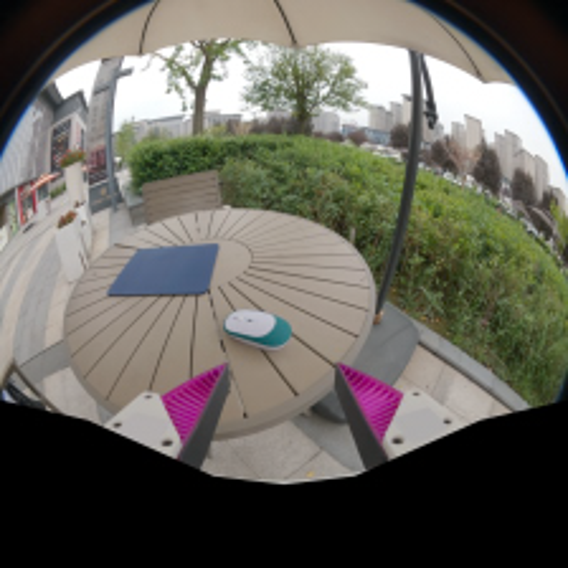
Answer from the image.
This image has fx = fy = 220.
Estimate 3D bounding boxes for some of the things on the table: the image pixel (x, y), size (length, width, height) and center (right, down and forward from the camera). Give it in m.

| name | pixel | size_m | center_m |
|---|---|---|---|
| white and teal mouse | [262, 330] | [0.095, 0.049, 0.029] | [-0.041, 0.071, 0.324] |

